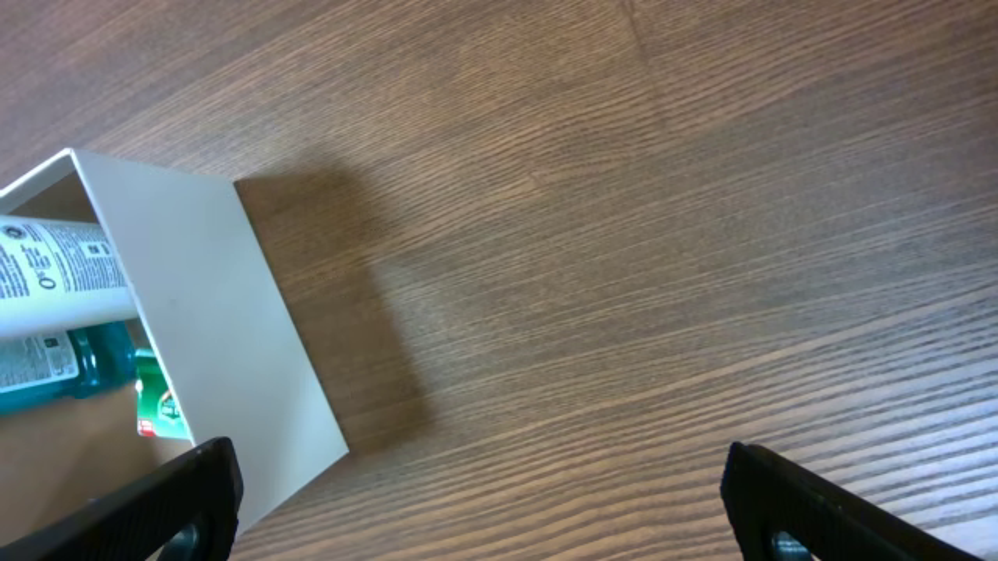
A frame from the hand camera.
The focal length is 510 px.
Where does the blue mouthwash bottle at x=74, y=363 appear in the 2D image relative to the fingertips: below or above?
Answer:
In the 2D image, the blue mouthwash bottle at x=74, y=363 is above the fingertips.
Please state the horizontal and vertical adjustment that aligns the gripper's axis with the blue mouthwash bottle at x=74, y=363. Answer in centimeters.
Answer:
To center the blue mouthwash bottle at x=74, y=363 on the tool axis, the gripper moves 24.8 centimeters to the left and 9.7 centimeters down.
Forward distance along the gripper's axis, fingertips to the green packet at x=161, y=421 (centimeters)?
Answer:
Close to 16.6 centimeters.
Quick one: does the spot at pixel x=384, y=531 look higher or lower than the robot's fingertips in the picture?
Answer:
The spot at pixel x=384, y=531 is lower in the picture.
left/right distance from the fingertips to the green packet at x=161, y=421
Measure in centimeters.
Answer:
Should be 20.2 centimeters to the left.
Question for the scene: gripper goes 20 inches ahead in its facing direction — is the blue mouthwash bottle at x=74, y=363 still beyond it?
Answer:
No.
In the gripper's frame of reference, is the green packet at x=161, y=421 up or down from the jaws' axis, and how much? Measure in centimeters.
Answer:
The gripper's vertical error to the green packet at x=161, y=421, expressed in its own frame, is 13.3 centimeters down.
